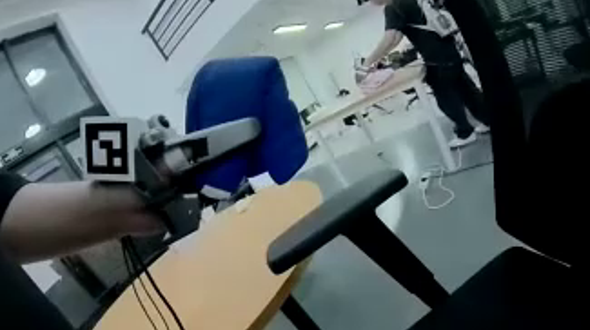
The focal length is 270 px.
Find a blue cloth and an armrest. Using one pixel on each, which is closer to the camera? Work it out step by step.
Blue cloth: pixel (229, 89), depth: about 26.3 cm
Armrest: pixel (369, 193), depth: about 39.2 cm
Depths: 26.3 < 39.2
Closer: blue cloth
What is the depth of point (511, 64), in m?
0.32
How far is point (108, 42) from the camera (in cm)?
342.8
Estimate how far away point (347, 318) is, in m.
1.41
